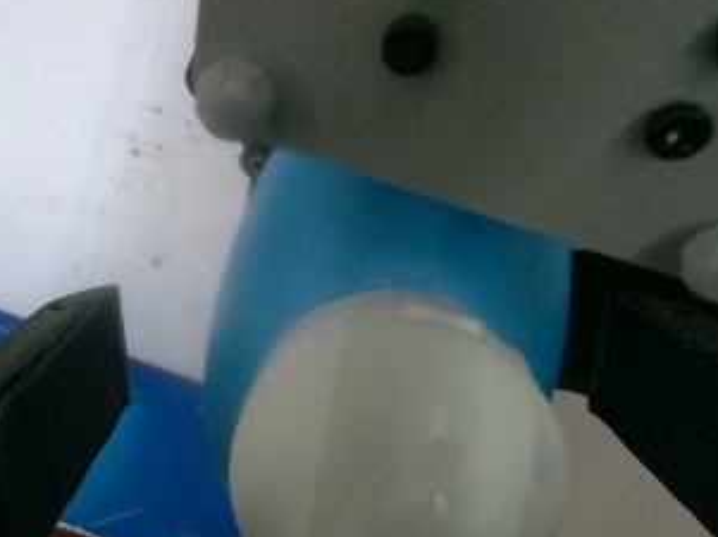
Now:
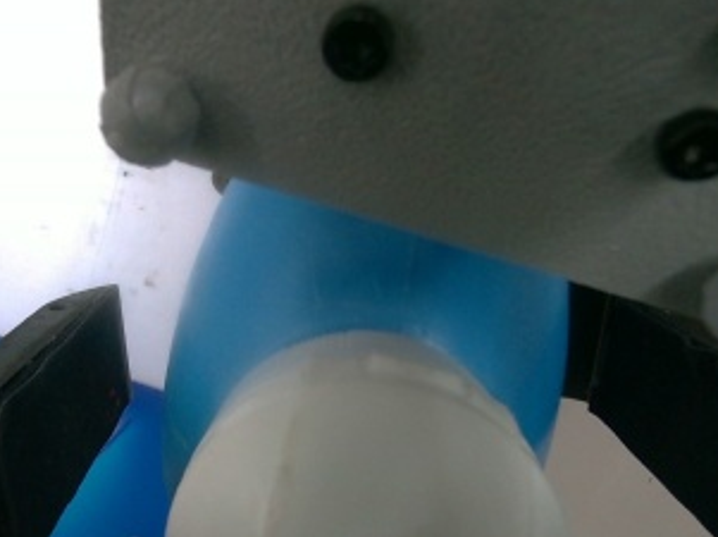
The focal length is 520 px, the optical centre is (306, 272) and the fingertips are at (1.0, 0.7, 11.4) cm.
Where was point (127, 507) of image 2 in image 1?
[133, 484]
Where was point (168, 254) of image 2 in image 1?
[176, 234]
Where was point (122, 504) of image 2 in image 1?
[129, 477]
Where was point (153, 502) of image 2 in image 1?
[153, 481]
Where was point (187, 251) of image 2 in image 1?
[195, 232]
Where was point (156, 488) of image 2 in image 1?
[154, 469]
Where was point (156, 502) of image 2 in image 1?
[156, 480]
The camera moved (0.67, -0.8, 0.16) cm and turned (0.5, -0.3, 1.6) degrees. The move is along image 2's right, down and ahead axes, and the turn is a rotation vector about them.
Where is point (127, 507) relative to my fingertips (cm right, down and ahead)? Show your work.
Match in image 1: (133, 484)
Lens distortion: small
Without the rotation = (133, 484) rotated by (-0.5, 0.3, -1.6) degrees = (141, 494)
Parallax in x = 141 - 127 = 14 px
Pixels from centre = 141 - 306 = -165 px
Depth = (focal length · move right - pixels from centre · move ahead) / parallax = (520 · 0.67 - (-165) · 0.16) / 14 = (348.4 - (-26.4)) / 14 = 374.8 / 14 = 26.8 cm
Right of the camera = (x - centre x) · depth / focal length = (127 - 306) · 26.8 / 520 = -9.2 cm
Down from the camera = (y - centre y) · depth / focal length = (507 - 272) · 26.8 / 520 = 12.1 cm
From the fingertips = (right, down, depth) - fingertips = (-9.2, 12.1, 26.8) - (1.0, 0.7, 11.4) = (-10.2, 11.4, 15.4) cm
Would the fingertips close on that exact spot? no
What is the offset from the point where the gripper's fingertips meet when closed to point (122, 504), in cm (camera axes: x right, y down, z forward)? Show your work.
Match in image 1: (129, 477)
Lens distortion: small
Without the rotation = (129, 477) rotated by (-0.5, 0.3, -1.6) degrees = (137, 487)
Parallax in y = 487 - 504 = -17 px
Pixels from centre = 487 - 272 = 215 px
Depth = (focal length · move down - pixels from centre · move ahead) / parallax = (520 · (-0.8) - 215 · 0.16) / (-17) = (-416 - 34.4) / (-17) = -450.4 / (-17) = 26.5 cm
Right of the camera = (x - centre x) · depth / focal length = (122 - 306) · 26.5 / 520 = -9.4 cm
Down from the camera = (y - centre y) · depth / focal length = (504 - 272) · 26.5 / 520 = 11.8 cm
From the fingertips = (right, down, depth) - fingertips = (-9.4, 11.8, 26.5) - (1.0, 0.7, 11.4) = (-10.4, 11.1, 15.1) cm
Would the fingertips close on that exact spot? no
